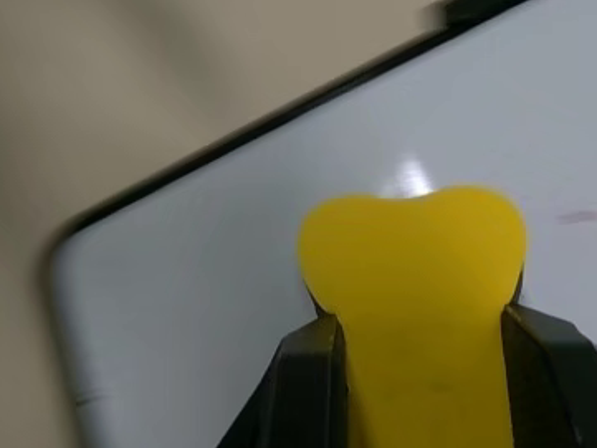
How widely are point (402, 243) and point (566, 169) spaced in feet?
0.144

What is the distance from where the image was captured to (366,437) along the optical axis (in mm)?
92

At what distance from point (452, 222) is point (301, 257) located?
0.025 metres

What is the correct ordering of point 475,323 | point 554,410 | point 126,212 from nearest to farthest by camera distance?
point 554,410
point 475,323
point 126,212

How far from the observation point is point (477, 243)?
10.1 cm

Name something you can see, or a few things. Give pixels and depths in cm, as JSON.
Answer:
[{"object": "eraser", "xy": [420, 379], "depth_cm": 9.2}]

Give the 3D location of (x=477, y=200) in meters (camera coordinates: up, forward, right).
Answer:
(0.004, 0.105, 0.029)

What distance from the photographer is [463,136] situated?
0.132m

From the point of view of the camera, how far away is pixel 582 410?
65mm

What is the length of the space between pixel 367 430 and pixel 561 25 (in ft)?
0.312

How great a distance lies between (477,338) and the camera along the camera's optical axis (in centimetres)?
9.4

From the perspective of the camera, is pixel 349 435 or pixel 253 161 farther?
pixel 253 161

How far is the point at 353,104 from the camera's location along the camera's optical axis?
139 mm

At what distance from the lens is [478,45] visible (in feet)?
0.455

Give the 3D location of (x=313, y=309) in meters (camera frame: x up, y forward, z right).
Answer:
(-0.016, 0.121, 0.003)

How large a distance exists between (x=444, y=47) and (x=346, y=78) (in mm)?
22

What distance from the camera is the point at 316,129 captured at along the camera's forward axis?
138 mm

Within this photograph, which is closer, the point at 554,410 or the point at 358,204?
the point at 554,410
